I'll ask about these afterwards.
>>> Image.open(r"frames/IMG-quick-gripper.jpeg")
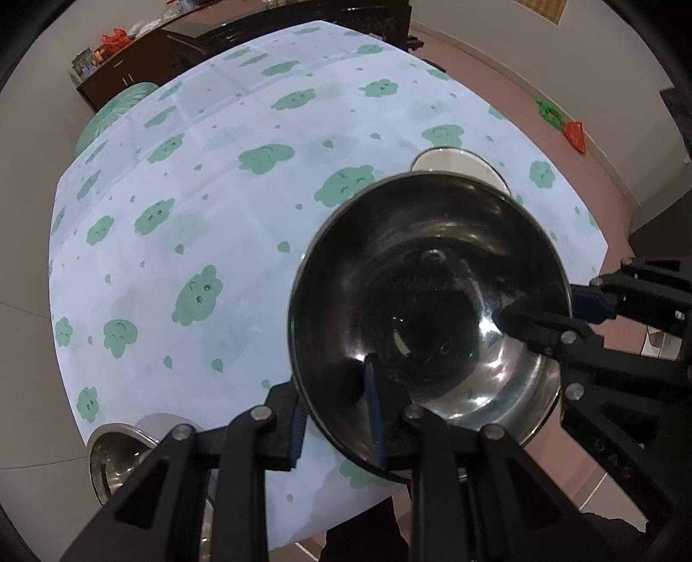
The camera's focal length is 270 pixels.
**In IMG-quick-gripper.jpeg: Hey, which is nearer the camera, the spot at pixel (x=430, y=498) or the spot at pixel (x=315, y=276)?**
spot at pixel (x=430, y=498)

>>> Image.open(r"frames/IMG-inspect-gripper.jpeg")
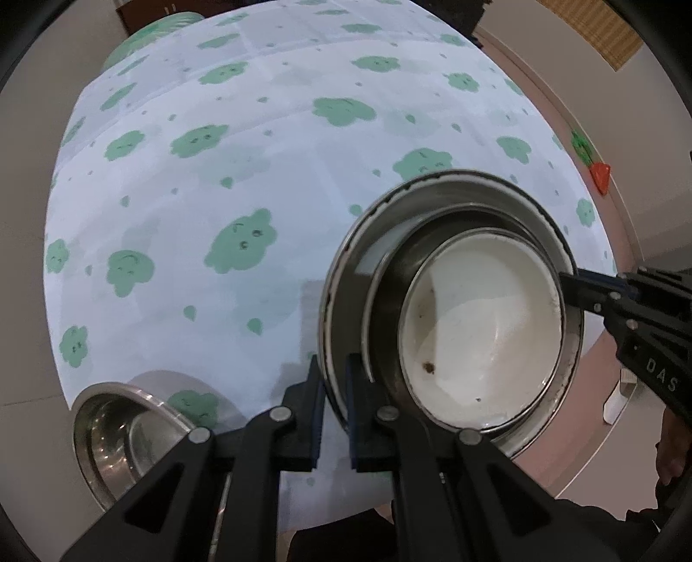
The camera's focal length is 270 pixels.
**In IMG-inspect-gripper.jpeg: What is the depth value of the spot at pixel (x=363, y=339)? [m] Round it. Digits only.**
0.11

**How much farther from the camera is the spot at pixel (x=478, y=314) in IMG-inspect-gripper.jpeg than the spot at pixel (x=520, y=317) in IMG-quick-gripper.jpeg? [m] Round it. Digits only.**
0.05

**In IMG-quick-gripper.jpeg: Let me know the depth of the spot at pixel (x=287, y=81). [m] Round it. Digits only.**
0.32

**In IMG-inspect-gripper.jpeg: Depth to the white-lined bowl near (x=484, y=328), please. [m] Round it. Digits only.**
0.15

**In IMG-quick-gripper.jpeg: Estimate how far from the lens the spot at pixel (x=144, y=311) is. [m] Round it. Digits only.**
0.23

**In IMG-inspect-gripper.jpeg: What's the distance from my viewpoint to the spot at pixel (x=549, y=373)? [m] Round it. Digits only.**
0.12

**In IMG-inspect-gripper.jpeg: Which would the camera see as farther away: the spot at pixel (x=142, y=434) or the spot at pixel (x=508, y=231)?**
spot at pixel (x=142, y=434)

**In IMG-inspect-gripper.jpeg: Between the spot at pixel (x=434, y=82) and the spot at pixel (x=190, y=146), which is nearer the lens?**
spot at pixel (x=190, y=146)

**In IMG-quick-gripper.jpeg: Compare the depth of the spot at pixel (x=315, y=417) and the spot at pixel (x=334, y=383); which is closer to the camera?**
spot at pixel (x=315, y=417)

